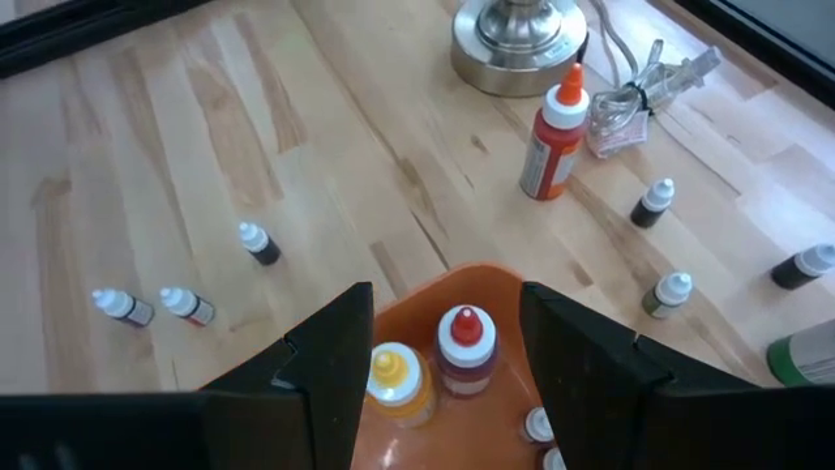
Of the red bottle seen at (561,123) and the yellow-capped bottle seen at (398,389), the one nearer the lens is the yellow-capped bottle.
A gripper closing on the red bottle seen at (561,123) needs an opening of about 1.3 inches.
